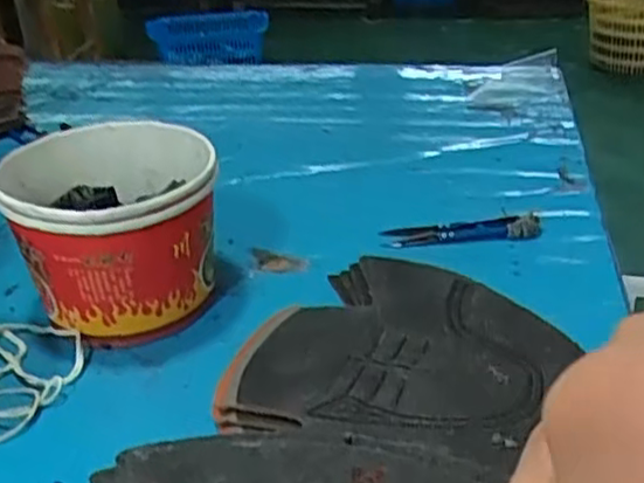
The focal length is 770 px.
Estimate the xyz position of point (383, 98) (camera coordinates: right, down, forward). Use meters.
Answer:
(0.062, -0.142, 0.766)

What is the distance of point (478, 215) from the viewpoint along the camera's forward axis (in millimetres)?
531

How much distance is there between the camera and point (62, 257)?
397 millimetres

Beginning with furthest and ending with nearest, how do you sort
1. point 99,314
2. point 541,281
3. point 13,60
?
point 13,60 > point 541,281 > point 99,314

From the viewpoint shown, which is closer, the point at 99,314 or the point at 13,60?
the point at 99,314

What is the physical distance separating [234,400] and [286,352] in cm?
4.2

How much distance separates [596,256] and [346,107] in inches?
13.20

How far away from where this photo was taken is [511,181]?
58.2 cm

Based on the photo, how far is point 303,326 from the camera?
0.416 m

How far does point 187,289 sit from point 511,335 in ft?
0.584

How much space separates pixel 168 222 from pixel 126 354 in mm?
81

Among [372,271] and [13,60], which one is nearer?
[372,271]

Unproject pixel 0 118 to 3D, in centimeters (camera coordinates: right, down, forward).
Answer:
(-29.2, -11.2, 72.1)

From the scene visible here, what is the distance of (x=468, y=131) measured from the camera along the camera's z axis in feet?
2.221

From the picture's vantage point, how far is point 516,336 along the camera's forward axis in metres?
0.395

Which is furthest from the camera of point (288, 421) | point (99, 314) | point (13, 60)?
point (13, 60)

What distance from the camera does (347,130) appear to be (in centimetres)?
70.5

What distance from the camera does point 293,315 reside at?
0.426m

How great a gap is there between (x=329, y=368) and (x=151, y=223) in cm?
11.4

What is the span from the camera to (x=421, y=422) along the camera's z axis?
341mm

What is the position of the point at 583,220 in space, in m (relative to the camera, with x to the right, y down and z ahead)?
(0.183, -0.015, 0.532)

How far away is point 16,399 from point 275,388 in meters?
0.132

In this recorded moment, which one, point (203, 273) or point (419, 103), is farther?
point (419, 103)
